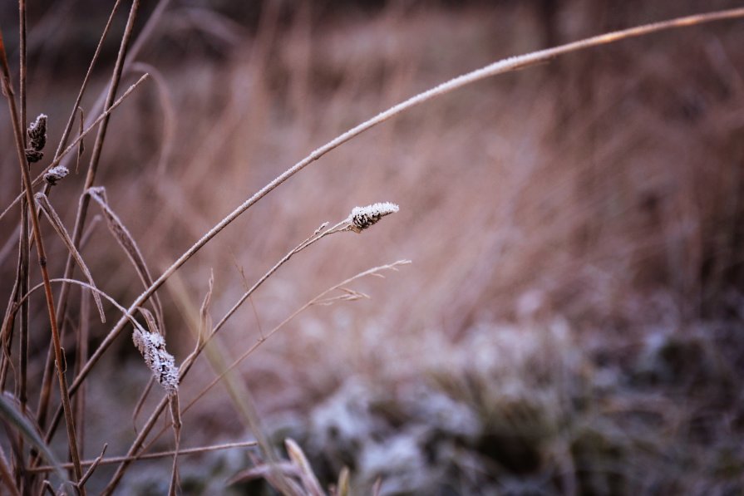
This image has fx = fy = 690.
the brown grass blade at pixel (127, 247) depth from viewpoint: 240 mm
